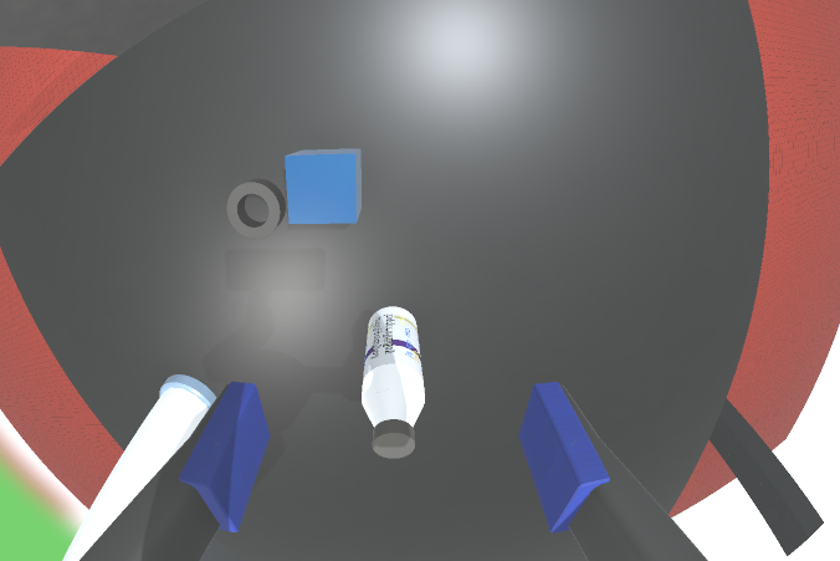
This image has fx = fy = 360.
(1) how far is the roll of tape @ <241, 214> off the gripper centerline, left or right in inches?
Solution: Left 5.7 in.
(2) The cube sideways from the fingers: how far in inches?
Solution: Left 2.1 in.
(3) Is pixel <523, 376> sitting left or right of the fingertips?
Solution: Right.
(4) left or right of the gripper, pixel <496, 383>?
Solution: Right.
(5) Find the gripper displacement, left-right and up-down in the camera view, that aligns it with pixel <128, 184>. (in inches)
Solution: Left 11.4 in, up 1.7 in.
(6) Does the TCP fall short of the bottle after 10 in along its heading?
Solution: No.
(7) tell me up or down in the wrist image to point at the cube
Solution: Up.
